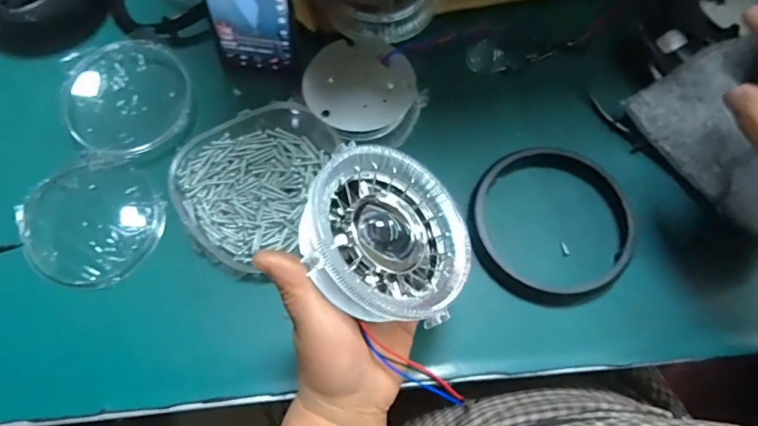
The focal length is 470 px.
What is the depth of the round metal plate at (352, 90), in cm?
42.3
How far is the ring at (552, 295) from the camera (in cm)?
39.9
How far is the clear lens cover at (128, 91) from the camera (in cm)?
45.5
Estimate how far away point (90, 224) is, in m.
0.413
